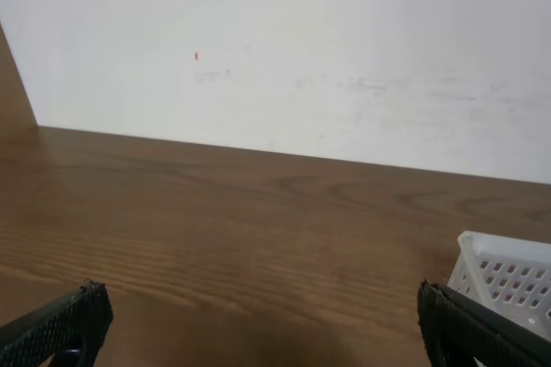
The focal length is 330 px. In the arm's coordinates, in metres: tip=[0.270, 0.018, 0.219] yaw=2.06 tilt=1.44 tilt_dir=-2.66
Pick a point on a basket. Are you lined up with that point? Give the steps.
Basket: at (519, 275)
Spot straight below the gripper: below the image
Error right in the image: about 0.285 m
Error up in the image: about 0.175 m
Image right, in the arm's axes = (cos(yaw), sin(yaw)) = (cos(2.06), sin(2.06)) = (-0.470, 0.883)
Image up, in the arm's axes = (-sin(yaw), cos(yaw)) = (-0.883, -0.470)
Move = error right * image right + error up * image up = 0.285 * (-0.470, 0.883) + 0.175 * (-0.883, -0.470) = (-0.288, 0.169) m
New position = tip + move = (0.270, 0.018) + (-0.288, 0.169) = (-0.018, 0.187) m
Distance to move = sqrt((-0.288)^2 + 0.169^2) = 0.334 m
Lined up (within 0.02 m)? 0.334 >= 0.02, so no
